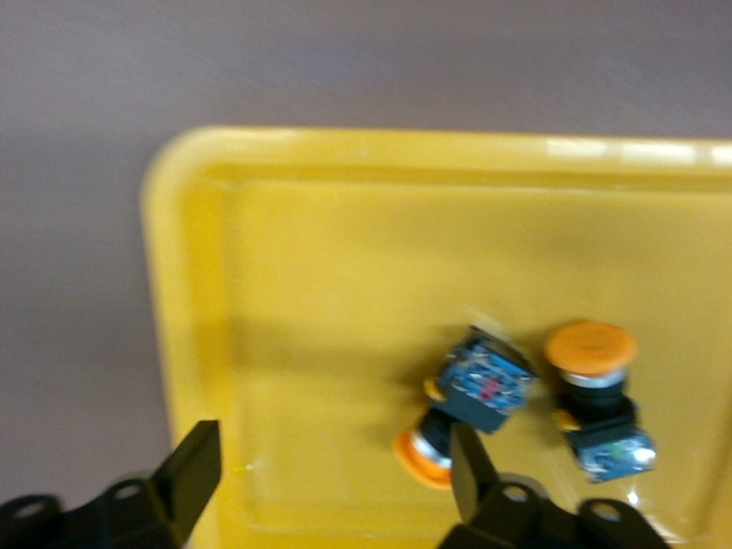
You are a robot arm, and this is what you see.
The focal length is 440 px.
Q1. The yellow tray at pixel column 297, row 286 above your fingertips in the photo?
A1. Yes.

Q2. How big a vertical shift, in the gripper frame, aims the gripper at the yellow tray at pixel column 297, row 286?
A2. Go 4.6cm up.

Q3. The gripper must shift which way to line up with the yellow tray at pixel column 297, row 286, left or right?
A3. Should be left.

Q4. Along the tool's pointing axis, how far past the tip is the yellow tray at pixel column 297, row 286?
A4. 7.4cm in the pointing direction.

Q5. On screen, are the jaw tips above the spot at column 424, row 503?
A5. Yes.

